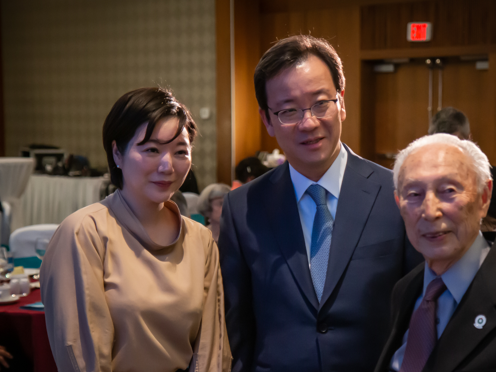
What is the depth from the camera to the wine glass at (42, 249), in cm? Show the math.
Opposite edges: (46, 238), (39, 258)
Actual size parallel to the image plane ≈ 13.6 cm
Apparent size = sqrt((46 - 39)^2 + (258 - 238)^2) = 21 px
Focal length ≈ 630 px
Distance from the camera = focal length * actual size / apparent size = 630 * 13.6 / 21 = 408.0 cm
